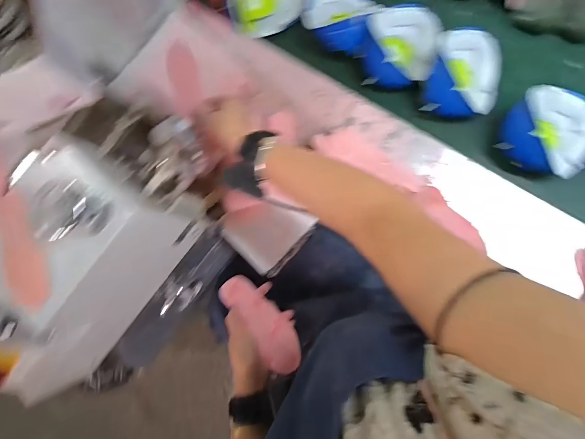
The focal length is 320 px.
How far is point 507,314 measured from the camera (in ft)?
0.740

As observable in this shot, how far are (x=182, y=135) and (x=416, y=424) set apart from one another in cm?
44.9

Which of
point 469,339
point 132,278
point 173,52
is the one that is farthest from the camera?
point 132,278

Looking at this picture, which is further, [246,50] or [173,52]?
[246,50]

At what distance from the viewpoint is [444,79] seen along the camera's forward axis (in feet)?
1.859

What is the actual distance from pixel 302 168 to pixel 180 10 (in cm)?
55.1

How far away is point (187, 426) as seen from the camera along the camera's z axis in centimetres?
139.6

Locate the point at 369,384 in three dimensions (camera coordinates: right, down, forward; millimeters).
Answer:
(62, 134, 258)

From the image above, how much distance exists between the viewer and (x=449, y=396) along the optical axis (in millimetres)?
206

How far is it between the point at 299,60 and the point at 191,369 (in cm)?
130.0

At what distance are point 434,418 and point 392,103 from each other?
594 mm

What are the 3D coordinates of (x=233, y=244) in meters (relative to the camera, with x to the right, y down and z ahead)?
(-0.119, 0.050, 0.639)

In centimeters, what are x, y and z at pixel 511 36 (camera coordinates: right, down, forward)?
(43.7, -36.4, 63.1)

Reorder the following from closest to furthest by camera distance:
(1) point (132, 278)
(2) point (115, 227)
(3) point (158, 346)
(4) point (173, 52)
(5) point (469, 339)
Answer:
1. (5) point (469, 339)
2. (2) point (115, 227)
3. (4) point (173, 52)
4. (1) point (132, 278)
5. (3) point (158, 346)

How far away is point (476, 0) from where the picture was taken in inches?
24.68

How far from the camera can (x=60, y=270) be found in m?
0.386

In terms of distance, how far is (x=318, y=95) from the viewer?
67.8 centimetres

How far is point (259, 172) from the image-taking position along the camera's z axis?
0.445 m

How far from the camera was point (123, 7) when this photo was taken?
0.618 metres

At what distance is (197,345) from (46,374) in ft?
3.047

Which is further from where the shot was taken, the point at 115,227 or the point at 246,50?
the point at 246,50

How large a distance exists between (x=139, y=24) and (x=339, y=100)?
17.52 inches

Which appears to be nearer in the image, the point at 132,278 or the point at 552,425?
the point at 552,425
